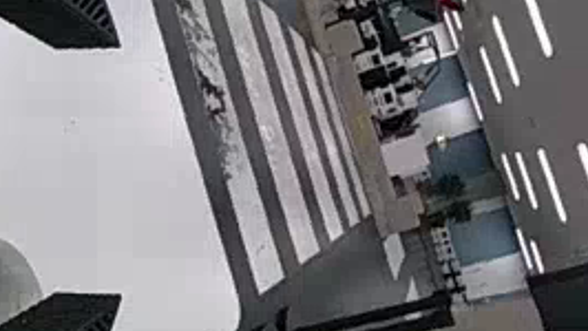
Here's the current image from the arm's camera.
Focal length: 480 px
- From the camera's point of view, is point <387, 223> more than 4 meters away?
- Yes
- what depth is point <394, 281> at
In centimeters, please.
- Roughly 642 centimeters.
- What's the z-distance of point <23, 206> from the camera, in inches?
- Approximately 14 inches.
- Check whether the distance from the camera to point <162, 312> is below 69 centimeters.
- Yes
